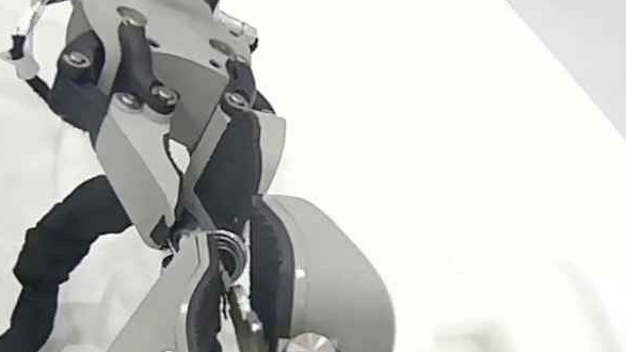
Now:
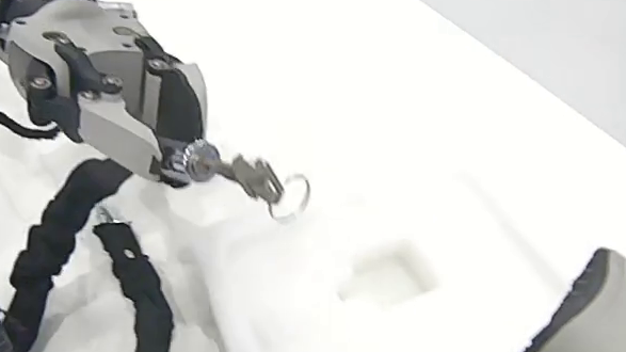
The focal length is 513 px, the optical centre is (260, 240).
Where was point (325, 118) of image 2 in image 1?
[428, 161]
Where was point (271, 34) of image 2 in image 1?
[389, 52]
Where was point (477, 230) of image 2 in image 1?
[571, 336]
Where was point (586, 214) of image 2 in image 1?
out of view
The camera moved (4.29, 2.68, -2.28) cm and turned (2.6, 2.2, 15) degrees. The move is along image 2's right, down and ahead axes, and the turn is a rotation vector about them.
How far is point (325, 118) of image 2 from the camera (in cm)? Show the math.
In image 1: (428, 161)
Lens distortion: small
With the camera's turn undone = (428, 161) rotated by (-2.6, -2.2, -15) degrees = (383, 148)
Shift in x = 383 - 325 = 58 px
Pixels from centre = 383 - 260 = 123 px
Depth = (focal length * move right - pixels from centre * move ahead) / shift = (513 * 4.29 - 123 * (-2.28)) / 58 = (2200.77 - (-280.44)) / 58 = 2481.21 / 58 = 42.8 cm
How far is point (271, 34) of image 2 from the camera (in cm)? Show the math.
In image 1: (389, 52)
Lens distortion: small
With the camera's turn undone = (389, 52) rotated by (-2.6, -2.2, -15) degrees = (318, 55)
Shift in x = 318 - 271 = 47 px
Pixels from centre = 318 - 260 = 58 px
Depth = (focal length * move right - pixels from centre * move ahead) / shift = (513 * 4.29 - 58 * (-2.28)) / 47 = (2200.77 - (-132.24)) / 47 = 2333.01 / 47 = 49.6 cm
